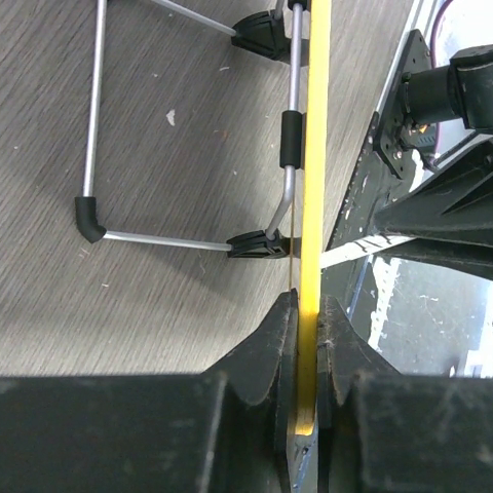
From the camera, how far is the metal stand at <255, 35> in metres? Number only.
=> 0.324
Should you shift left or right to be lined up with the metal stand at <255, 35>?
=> left
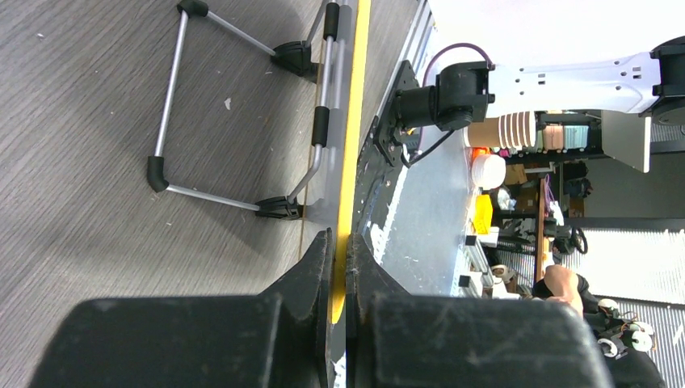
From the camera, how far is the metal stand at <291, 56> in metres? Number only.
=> 0.352
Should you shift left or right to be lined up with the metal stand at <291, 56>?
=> left
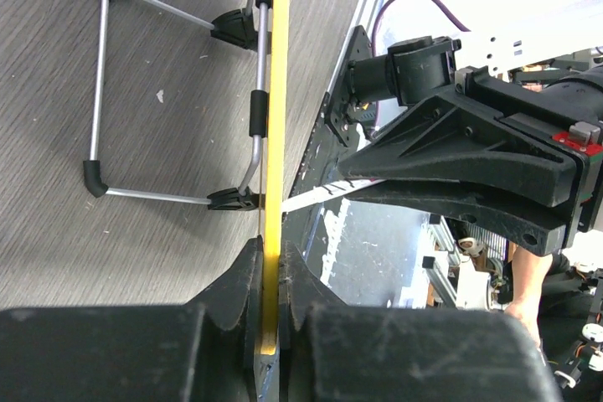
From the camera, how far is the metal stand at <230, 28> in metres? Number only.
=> 0.326
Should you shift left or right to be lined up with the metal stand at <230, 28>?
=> left
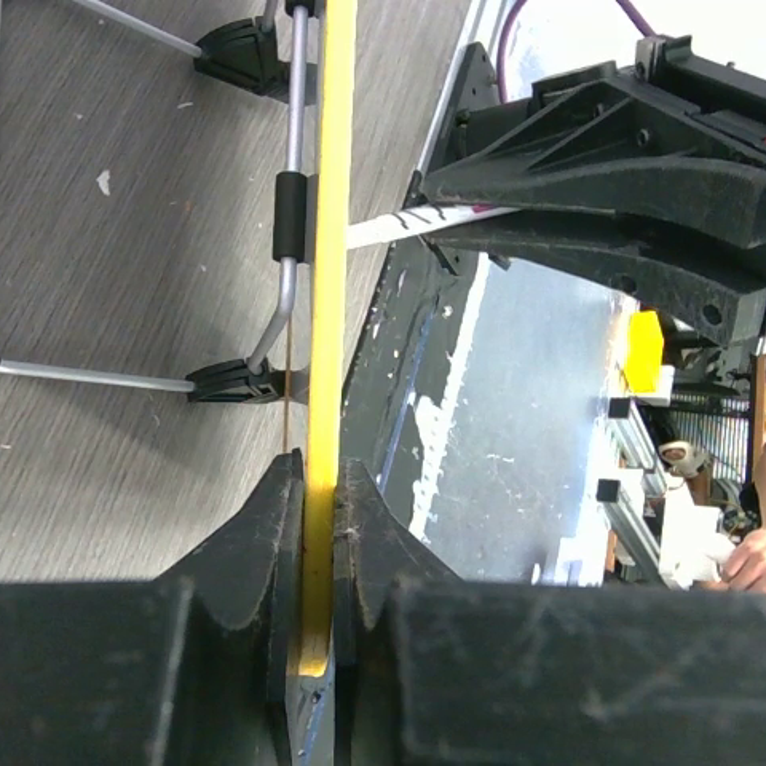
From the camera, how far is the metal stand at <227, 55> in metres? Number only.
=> 0.323
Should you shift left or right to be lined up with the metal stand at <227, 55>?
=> left
